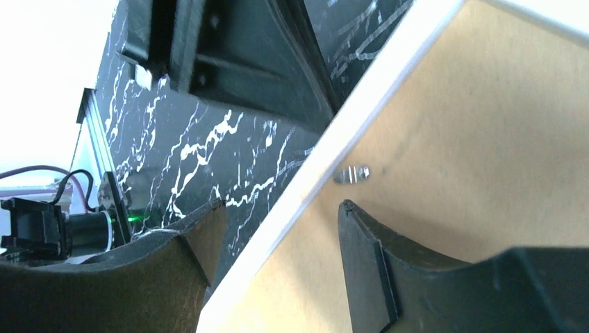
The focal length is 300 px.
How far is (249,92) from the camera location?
154mm

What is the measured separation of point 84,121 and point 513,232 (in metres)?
0.74

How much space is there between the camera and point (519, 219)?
11.3 centimetres

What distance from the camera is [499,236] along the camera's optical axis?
0.386ft

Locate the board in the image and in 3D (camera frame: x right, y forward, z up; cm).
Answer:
[487,124], at (7.8, 12.1, 1.8)

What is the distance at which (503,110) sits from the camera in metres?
0.12

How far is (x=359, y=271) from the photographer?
0.334ft

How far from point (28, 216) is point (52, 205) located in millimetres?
40

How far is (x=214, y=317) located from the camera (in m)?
0.25

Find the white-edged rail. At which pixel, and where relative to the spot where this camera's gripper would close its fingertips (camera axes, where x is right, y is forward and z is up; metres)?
(305,187), offset (0.014, 0.027, 0.007)

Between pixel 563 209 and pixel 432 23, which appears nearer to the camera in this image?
pixel 563 209

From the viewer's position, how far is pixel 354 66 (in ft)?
0.58

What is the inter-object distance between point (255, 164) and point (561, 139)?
0.593 feet

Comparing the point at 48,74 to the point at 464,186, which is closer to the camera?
the point at 464,186

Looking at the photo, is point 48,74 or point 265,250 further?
point 48,74

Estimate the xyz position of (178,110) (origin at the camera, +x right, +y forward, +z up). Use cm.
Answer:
(-12.8, 32.8, 6.5)

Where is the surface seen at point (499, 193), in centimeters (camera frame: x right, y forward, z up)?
(8.1, 11.8, -0.9)

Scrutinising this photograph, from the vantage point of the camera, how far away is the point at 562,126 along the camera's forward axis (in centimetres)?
10.6

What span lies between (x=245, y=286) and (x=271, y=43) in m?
0.17
